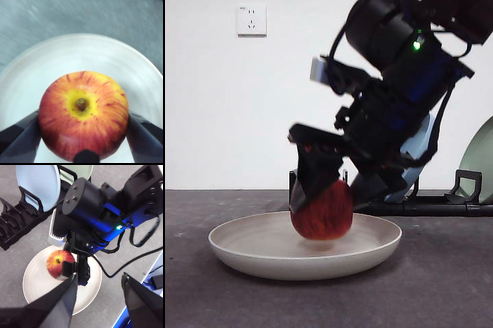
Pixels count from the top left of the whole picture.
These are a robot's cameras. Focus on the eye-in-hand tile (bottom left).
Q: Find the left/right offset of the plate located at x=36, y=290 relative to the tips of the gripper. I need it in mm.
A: For the plate located at x=36, y=290: 161mm left.
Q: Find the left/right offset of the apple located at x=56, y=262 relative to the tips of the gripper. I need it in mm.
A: For the apple located at x=56, y=262: 100mm left.
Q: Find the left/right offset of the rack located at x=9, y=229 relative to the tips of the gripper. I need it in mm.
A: For the rack located at x=9, y=229: 275mm left.
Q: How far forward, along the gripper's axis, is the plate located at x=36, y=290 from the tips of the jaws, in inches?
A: 8in from the fingertips.
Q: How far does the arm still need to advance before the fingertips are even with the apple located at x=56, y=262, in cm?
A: Approximately 21cm.
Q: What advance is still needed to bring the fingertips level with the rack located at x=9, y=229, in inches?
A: 14in in the pointing direction.
